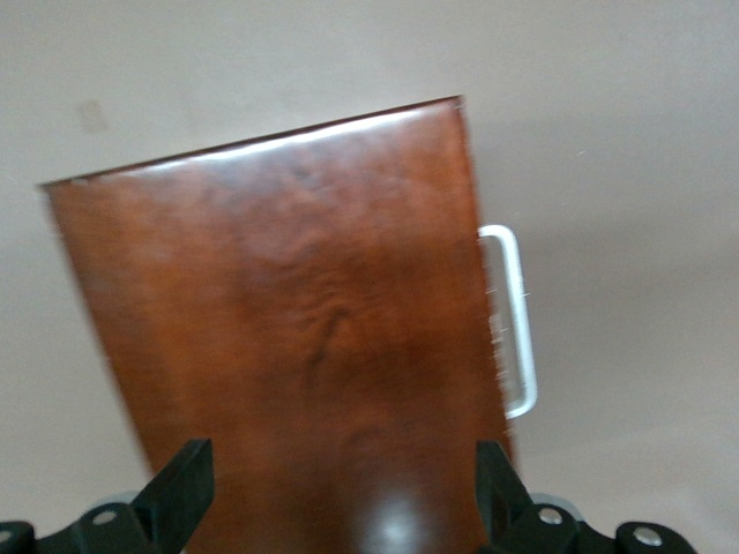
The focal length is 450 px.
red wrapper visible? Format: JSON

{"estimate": false}

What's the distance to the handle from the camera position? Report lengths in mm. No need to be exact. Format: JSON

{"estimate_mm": 520}

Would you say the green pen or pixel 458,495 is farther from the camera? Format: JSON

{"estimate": null}

